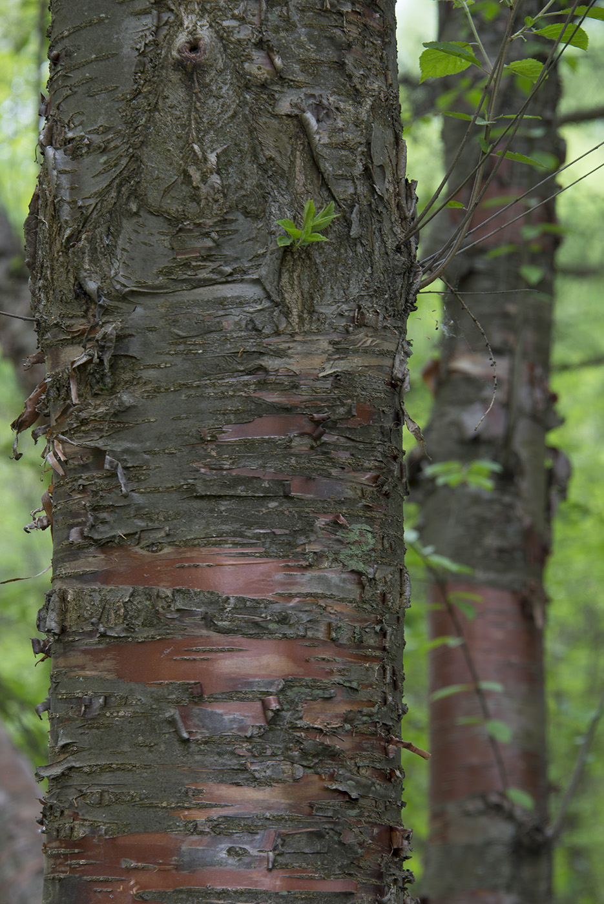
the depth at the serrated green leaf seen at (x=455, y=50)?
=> 95.8 centimetres
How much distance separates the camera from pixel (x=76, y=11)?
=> 98.7 centimetres
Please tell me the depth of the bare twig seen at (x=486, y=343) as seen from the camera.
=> 105.4 centimetres
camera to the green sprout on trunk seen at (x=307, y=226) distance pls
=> 90.5 centimetres
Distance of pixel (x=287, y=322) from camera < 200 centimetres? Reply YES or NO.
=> YES
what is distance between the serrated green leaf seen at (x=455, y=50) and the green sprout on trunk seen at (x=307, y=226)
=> 20.4 centimetres
